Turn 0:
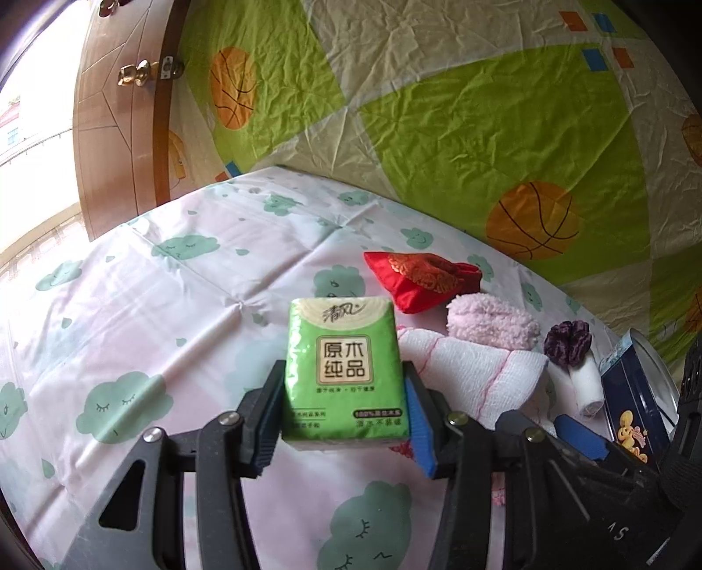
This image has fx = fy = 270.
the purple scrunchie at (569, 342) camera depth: 203 millimeters
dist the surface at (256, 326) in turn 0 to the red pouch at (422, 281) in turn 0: 132 millimeters
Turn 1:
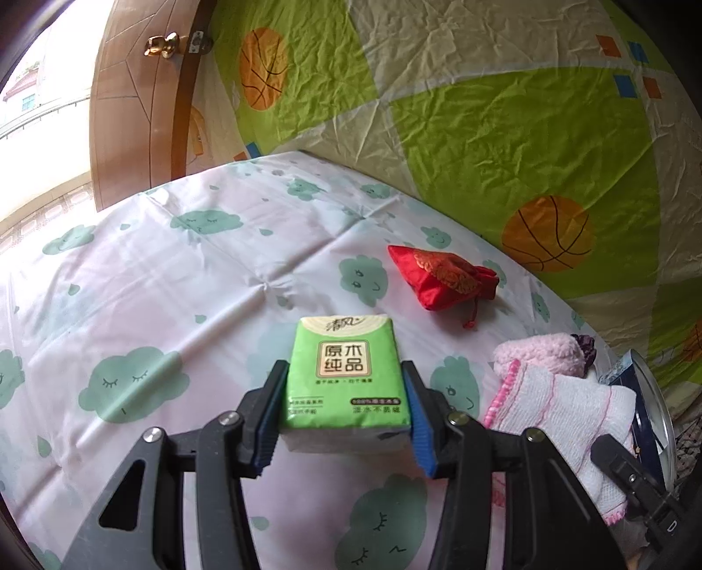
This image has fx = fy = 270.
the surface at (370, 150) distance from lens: 369 millimeters
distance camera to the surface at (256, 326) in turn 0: 175 millimeters
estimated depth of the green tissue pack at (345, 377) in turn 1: 107 millimeters
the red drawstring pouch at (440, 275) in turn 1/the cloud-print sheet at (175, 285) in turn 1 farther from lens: the red drawstring pouch
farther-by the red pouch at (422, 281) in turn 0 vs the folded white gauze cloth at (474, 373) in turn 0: 83 millimeters
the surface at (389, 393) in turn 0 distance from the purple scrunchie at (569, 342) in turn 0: 242 millimeters
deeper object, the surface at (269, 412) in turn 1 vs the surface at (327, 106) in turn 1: the surface at (327, 106) in turn 1
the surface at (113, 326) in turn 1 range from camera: 119 millimeters
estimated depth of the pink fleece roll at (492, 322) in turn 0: 161 millimeters
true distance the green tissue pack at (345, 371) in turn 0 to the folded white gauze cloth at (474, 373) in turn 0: 76 millimeters
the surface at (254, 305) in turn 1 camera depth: 168 millimeters
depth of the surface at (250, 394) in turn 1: 94 millimeters
